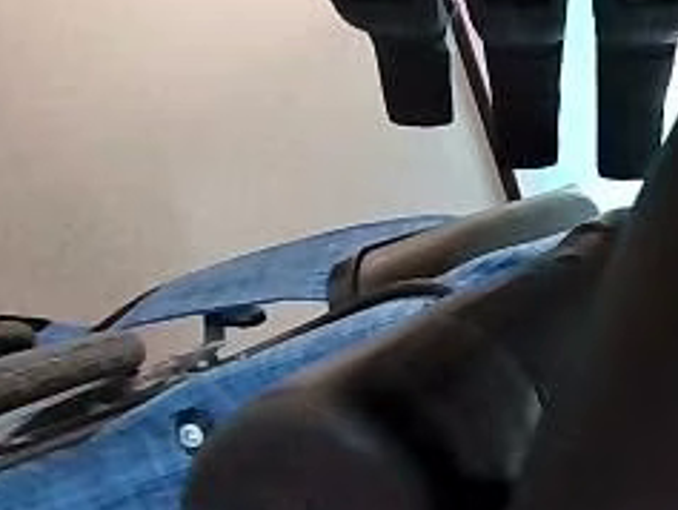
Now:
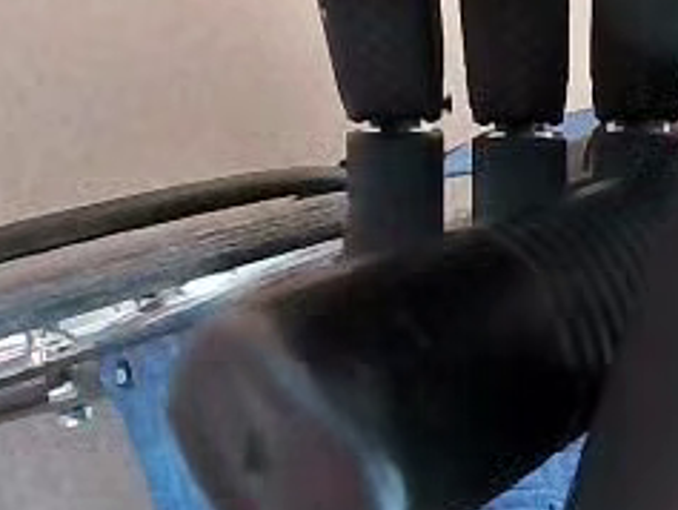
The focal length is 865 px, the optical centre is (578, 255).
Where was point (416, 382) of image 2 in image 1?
moved
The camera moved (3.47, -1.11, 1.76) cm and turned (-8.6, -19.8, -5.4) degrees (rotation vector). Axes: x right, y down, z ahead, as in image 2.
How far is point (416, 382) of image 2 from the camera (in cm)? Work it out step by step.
In image 1: it moved, so can't triangulate
Depth ≈ 8.6 cm
